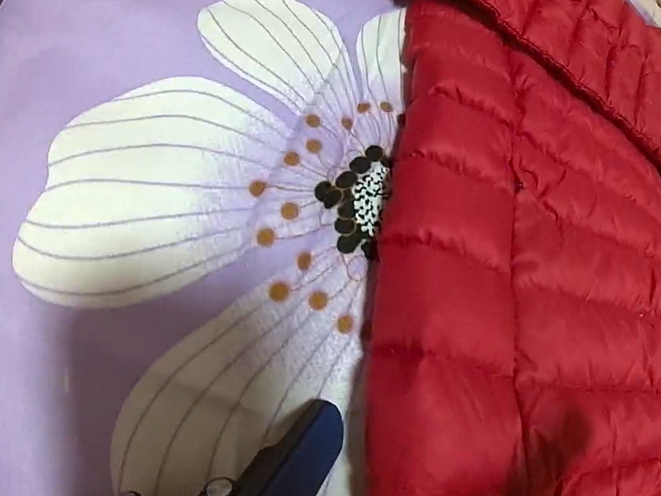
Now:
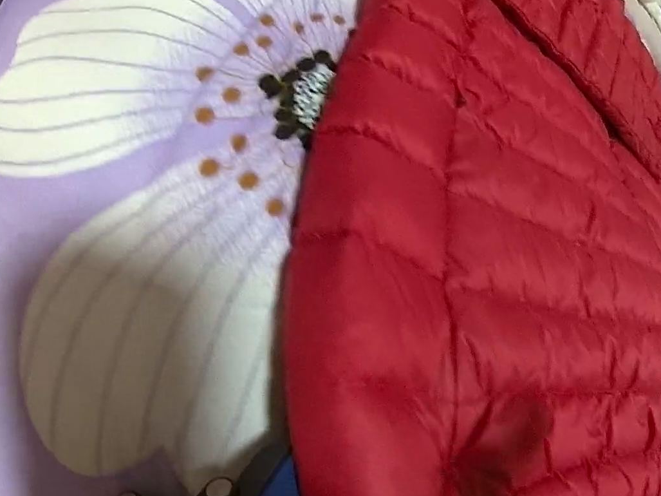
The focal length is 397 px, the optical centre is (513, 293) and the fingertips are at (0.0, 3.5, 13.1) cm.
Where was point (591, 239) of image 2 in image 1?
[653, 308]
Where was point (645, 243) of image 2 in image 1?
out of view
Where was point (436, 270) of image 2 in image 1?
[506, 369]
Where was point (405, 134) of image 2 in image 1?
[468, 234]
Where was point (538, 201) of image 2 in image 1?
[600, 279]
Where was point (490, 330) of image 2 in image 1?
[558, 418]
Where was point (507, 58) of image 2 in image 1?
[559, 126]
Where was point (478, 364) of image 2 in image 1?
[547, 453]
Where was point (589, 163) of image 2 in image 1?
[648, 225]
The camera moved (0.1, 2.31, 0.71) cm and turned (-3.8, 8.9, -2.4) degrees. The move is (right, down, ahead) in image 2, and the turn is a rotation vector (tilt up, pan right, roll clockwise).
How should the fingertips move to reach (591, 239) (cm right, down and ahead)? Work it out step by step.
Same point in image 1: (653, 308)
Lens distortion: small
Corrected for the turn = (653, 308) rotated by (3.8, -8.9, 2.4) degrees = (587, 286)
Disparity in y = 286 - 239 = 47 px
Pixels from centre = 286 - 293 = -7 px
Depth = (focal length · move down - pixels from centre · move ahead) / disparity = (397 · 2.31 - (-7) · 0.71) / 47 = (917.07 - (-4.97)) / 47 = 922.04 / 47 = 19.6 cm
Right of the camera = (x - centre x) · depth / focal length = (591 - 513) · 19.6 / 397 = 3.9 cm
Down from the camera = (y - centre y) · depth / focal length = (239 - 293) · 19.6 / 397 = -2.7 cm
Offset = (right, down, depth) - fingertips = (3.9, -2.7, 19.6) - (0.0, 3.5, 13.1) = (3.9, -6.2, 6.5) cm
Between the fingers? no
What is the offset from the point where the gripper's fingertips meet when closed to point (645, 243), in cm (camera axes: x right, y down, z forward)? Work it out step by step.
Same point in image 1: out of view, so can't triangulate
Estimated depth ≈ 23.7 cm
Right of the camera ≈ 8.3 cm
Down from the camera ≈ -3.1 cm
Offset = (right, down, depth) - fingertips = (8.3, -3.1, 23.7) - (0.0, 3.5, 13.1) = (8.3, -6.6, 10.6) cm
Between the fingers? no
